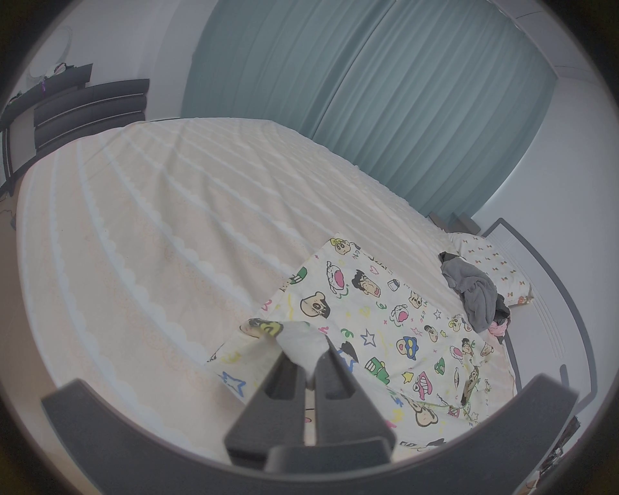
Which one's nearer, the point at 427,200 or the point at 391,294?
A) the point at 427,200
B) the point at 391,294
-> B
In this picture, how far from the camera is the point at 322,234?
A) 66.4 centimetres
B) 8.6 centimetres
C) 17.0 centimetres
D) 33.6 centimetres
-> D
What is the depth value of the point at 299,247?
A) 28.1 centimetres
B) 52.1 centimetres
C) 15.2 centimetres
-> A
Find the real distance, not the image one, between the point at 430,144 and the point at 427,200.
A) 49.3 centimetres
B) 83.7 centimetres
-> A
